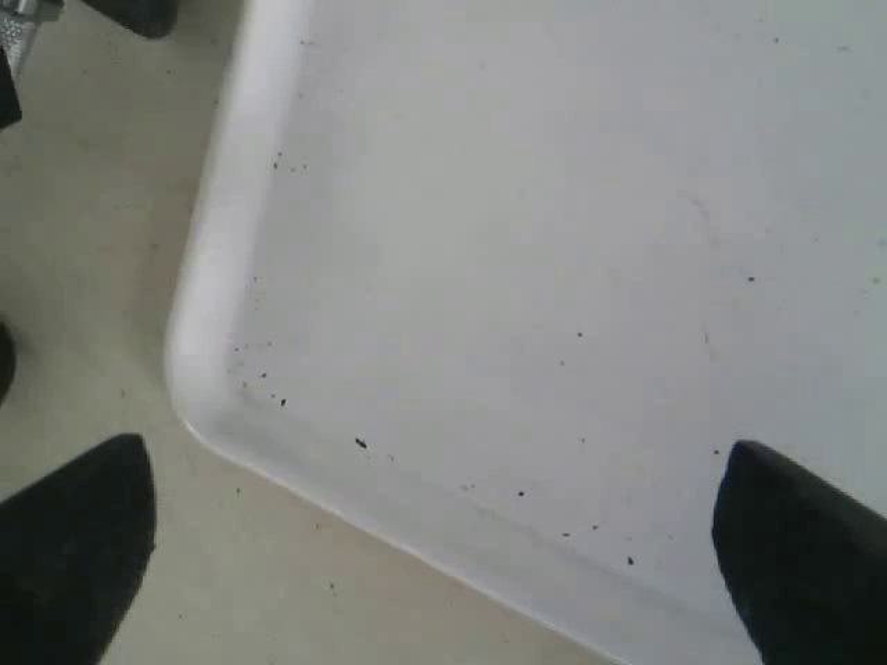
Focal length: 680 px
Measured along the approach axis, the fingertips are short of the white tray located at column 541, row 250 by 8 centimeters.
To line the gripper up with the white tray in its own frame, it must move 2 centimeters up.
In this image, the white tray sits on the gripper's right.
